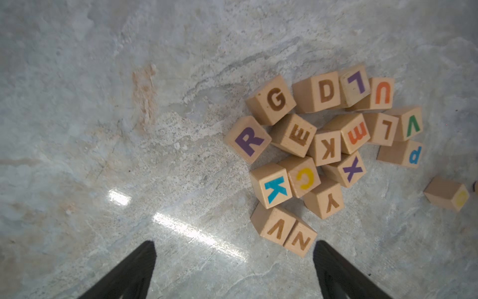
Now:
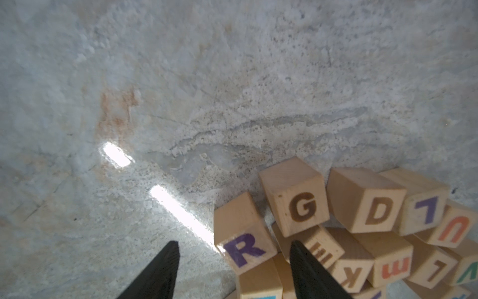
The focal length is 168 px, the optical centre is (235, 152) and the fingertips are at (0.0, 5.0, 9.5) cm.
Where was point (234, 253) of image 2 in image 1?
[244, 145]
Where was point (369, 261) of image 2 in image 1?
[336, 131]
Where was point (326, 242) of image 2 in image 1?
[301, 122]
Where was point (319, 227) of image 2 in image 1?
[292, 113]
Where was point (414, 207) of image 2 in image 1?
[347, 82]
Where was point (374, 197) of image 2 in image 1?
[319, 81]
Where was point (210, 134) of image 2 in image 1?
[205, 82]
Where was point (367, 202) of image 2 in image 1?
[315, 86]
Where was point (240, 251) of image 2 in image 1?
[246, 142]
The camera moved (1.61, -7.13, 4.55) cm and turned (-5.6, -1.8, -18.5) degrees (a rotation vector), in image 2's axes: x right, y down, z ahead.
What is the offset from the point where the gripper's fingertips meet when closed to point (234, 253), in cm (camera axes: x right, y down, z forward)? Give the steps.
In image 1: (244, 145)
Lens distortion: small
Without the rotation = (244, 145) rotated by (5.6, 1.8, 18.5) degrees = (254, 133)
Parallax in y = 133 - 253 = -120 px
Pixels from centre = 133 - 152 = -19 px
Depth = (focal length * move down - pixels from centre * move ahead) / parallax = (168 * (-7.13) - (-19) * 4.55) / (-120) = (-1197.84 - (-86.45)) / (-120) = -1111.39 / (-120) = 9.3 cm
Right of the camera ≈ 0.0 cm
Down from the camera ≈ 5.2 cm
Offset = (right, down, depth) - fingertips = (0.0, 5.2, 9.3) - (0.0, 5.0, 9.5) = (0.0, 0.2, -0.2) cm
Would closing now pinch that exact spot? yes
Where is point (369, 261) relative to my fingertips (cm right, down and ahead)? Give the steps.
In image 1: (336, 131)
Lens distortion: small
Without the rotation = (336, 131) rotated by (5.6, 1.8, 18.5) degrees = (348, 149)
Parallax in y = 149 - 261 = -112 px
Pixels from centre = 149 - 152 = -3 px
Depth = (focal length * move down - pixels from centre * move ahead) / parallax = (168 * (-7.13) - (-3) * 4.55) / (-112) = (-1197.84 - (-13.65)) / (-112) = -1184.19 / (-112) = 10.6 cm
Right of the camera ≈ 8.5 cm
Down from the camera ≈ 6.4 cm
Offset = (right, down, depth) - fingertips = (8.5, 6.4, 10.6) - (0.0, 5.0, 9.5) = (8.5, 1.4, 1.1) cm
Would closing now pinch that exact spot? no
